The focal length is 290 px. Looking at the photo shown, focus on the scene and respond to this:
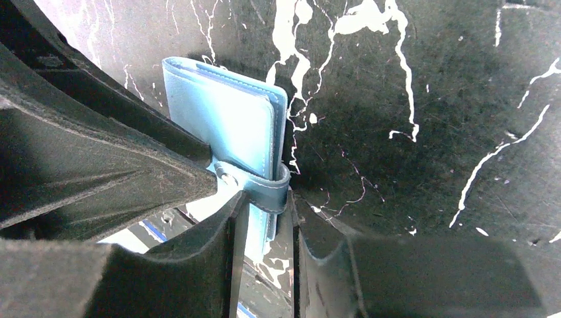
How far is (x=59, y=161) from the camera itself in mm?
101

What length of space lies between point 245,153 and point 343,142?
47 mm

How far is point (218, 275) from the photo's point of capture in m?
0.075

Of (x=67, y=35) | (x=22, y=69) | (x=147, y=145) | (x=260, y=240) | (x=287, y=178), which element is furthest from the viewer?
(x=67, y=35)

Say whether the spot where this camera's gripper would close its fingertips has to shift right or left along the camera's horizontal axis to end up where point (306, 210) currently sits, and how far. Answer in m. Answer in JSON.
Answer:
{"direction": "right", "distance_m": 0.018}

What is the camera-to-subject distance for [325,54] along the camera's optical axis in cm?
11.1

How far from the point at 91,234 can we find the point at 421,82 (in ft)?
0.457

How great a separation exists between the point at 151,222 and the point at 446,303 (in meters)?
0.337

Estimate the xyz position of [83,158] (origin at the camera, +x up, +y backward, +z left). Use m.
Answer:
(0.001, -0.104, 0.072)

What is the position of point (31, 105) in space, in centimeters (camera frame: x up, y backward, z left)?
(1.6, -7.9, 7.0)

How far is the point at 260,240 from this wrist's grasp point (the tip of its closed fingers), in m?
0.033

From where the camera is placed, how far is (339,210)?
0.475 feet

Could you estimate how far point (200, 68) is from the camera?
15.0cm

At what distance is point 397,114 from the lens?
10.6 centimetres

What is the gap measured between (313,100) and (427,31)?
0.162ft

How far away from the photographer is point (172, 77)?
0.488 ft

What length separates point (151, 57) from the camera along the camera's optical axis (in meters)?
0.178

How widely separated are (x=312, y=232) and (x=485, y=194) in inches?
2.57

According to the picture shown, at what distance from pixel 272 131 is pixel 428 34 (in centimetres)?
6.8

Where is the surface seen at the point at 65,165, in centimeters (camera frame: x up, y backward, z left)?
(-0.1, -10.3, 7.8)

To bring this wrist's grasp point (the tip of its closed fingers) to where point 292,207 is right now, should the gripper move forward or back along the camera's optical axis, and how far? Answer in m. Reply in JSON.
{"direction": "back", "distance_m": 0.034}

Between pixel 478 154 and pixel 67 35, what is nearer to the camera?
pixel 478 154

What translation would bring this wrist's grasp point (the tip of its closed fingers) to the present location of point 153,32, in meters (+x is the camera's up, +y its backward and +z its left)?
(0.093, -0.015, 0.066)

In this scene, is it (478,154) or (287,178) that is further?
(287,178)

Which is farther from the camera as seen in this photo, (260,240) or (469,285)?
(260,240)

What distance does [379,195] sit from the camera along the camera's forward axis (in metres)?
0.127

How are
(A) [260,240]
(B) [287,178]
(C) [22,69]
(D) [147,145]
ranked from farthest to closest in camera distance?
(A) [260,240]
(B) [287,178]
(D) [147,145]
(C) [22,69]
